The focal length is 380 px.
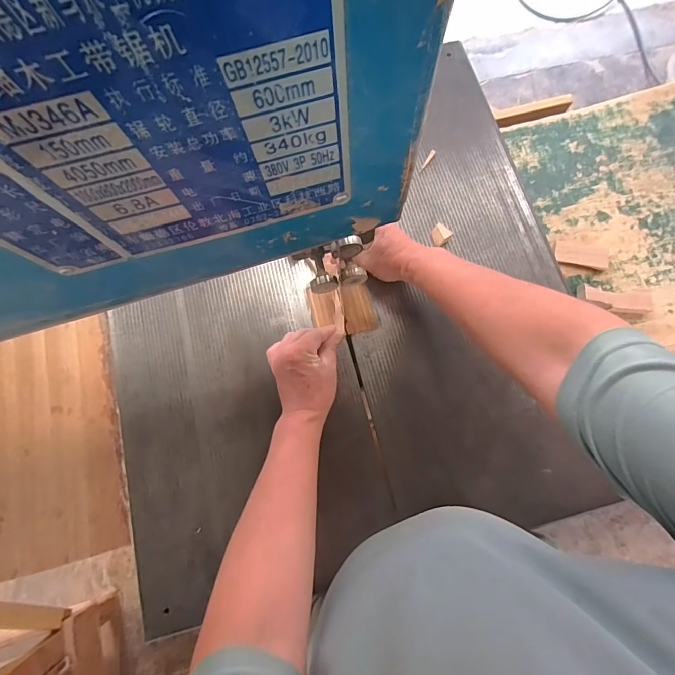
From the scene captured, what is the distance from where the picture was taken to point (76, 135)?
0.315 ft

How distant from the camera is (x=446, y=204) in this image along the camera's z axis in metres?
0.586

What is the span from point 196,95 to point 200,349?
486 mm

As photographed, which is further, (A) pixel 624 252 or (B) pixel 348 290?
(A) pixel 624 252

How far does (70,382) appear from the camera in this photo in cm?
53.7

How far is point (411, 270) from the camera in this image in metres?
0.468

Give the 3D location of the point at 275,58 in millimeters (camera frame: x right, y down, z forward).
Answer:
(-15, -67, 89)

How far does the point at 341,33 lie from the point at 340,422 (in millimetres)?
467

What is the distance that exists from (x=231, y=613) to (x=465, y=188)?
60.7 cm

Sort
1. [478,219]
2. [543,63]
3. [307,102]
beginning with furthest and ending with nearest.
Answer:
[543,63] → [478,219] → [307,102]

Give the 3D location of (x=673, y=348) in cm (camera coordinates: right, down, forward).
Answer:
(58.4, 1.9, 64.8)

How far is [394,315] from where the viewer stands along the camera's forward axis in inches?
21.58

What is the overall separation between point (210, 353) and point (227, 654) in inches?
13.65

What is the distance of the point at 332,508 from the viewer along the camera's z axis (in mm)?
482

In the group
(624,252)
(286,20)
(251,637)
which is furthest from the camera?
(624,252)

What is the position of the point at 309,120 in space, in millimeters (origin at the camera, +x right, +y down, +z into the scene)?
(-8, -64, 110)

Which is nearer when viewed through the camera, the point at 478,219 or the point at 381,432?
the point at 381,432

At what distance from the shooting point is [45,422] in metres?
0.525

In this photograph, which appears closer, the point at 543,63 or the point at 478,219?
the point at 478,219

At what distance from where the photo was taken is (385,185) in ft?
0.498

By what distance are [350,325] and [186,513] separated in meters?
0.328

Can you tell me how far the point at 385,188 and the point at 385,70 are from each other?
0.055 metres

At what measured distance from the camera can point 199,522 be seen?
0.493 meters
